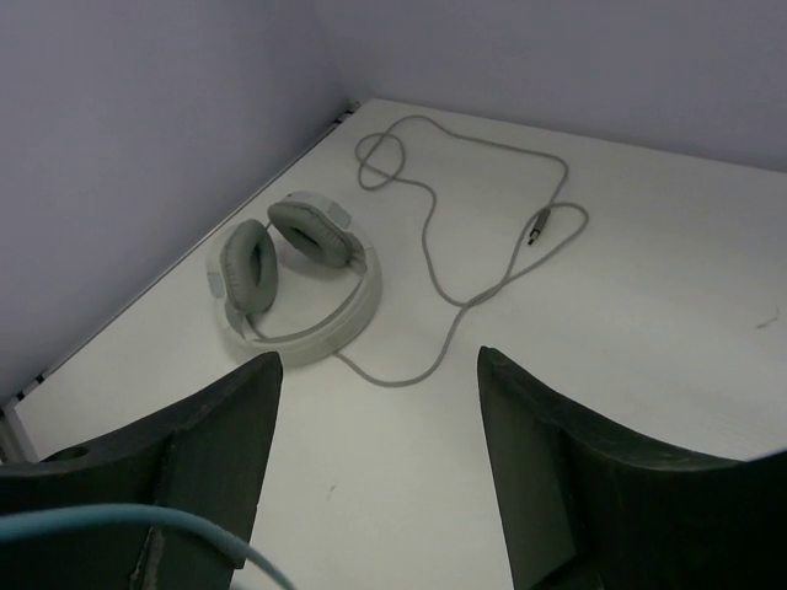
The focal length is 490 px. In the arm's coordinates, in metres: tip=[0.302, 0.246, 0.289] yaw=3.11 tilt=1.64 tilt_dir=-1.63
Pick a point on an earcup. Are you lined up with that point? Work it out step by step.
Earcup: at (250, 271)
Going straight down, the gripper lands at: (499, 584)
Gap right in the image ≈ -0.223 m
Gap up in the image ≈ 0.317 m
Image right, in the arm's axes = (cos(yaw), sin(yaw)) = (cos(3.11), sin(3.11)) = (-1.000, 0.032)
Image up, in the arm's axes = (-sin(yaw), cos(yaw)) = (-0.032, -1.000)
Move = gap right · image right + gap up · image up = -0.223 · (-1.000, 0.032) + 0.317 · (-0.032, -1.000) = (0.213, -0.324) m
New position = tip + move = (0.302, 0.246) + (0.213, -0.324) = (0.515, -0.078) m
Length of the move = √(0.213² + (-0.324)²) = 0.388 m
Lined up (within 0.02 m)? 0.388 ≥ 0.02, so no
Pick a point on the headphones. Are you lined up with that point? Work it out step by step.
Headphones: at (312, 221)
Going straight down, the gripper lands at: (499, 584)
Gap right in the image ≈ -0.134 m
Gap up in the image ≈ 0.331 m
Image right, in the arm's axes = (cos(yaw), sin(yaw)) = (cos(3.11), sin(3.11)) = (-1.000, 0.032)
Image up, in the arm's axes = (-sin(yaw), cos(yaw)) = (-0.032, -1.000)
Move = gap right · image right + gap up · image up = -0.134 · (-1.000, 0.032) + 0.331 · (-0.032, -1.000) = (0.123, -0.335) m
New position = tip + move = (0.302, 0.246) + (0.123, -0.335) = (0.425, -0.089) m
Length of the move = √(0.123² + (-0.335)²) = 0.357 m
Lined up (within 0.02 m)? 0.357 ≥ 0.02, so no
